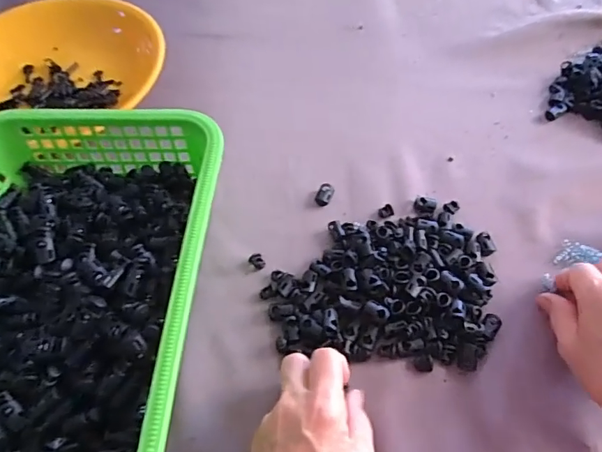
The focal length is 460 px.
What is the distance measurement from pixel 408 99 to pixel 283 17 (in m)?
0.205

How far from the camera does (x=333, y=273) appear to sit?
0.380 meters

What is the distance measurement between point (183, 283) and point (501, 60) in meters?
0.430

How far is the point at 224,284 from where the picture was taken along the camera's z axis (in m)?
0.387

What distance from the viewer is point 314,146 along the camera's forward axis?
18.46 inches

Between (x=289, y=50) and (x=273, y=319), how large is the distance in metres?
0.334

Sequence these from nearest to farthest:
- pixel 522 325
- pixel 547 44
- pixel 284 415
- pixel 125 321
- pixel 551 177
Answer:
pixel 284 415 → pixel 125 321 → pixel 522 325 → pixel 551 177 → pixel 547 44

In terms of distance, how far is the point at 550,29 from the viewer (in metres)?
0.518

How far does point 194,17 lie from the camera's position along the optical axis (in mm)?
580

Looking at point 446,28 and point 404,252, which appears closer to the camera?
point 404,252

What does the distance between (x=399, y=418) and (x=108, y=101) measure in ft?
1.438

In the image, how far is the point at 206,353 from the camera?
354 millimetres

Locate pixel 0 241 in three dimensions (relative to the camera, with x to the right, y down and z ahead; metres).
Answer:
(-0.224, 0.012, 0.361)

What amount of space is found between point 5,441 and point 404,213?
1.096 ft

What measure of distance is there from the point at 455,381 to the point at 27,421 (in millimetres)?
288

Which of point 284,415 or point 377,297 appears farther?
point 377,297

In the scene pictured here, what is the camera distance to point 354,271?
14.57 inches

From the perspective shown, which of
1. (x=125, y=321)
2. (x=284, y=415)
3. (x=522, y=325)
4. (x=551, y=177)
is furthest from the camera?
(x=551, y=177)

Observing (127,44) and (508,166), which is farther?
(127,44)

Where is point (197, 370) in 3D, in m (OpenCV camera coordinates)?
(-0.076, 0.107, 0.348)

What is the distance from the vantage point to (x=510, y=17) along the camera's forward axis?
549 mm

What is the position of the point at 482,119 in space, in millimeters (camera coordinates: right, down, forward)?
(191, -112, 468)

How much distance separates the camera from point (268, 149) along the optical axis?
46.8cm
